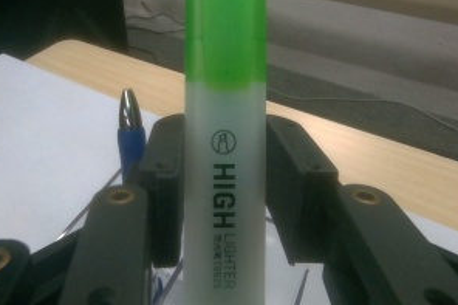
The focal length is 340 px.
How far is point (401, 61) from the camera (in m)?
1.636
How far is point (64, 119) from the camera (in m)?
0.327
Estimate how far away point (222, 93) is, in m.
0.080
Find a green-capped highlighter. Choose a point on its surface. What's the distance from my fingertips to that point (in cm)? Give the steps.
Where the fingertips would meet: at (221, 138), depth ≈ 11.2 cm
Green-capped highlighter: at (223, 126), depth ≈ 8.0 cm
Ahead = object depth - fingertip depth = 8.0 - 11.2 = -3.2 cm
Right of the fingertips ≈ -0.2 cm
Down from the fingertips ≈ -0.5 cm
Total distance = √(ahead² + right² + down²) = √((-3.2)² + (-0.2)² + (-0.5)²) = 3.2 cm
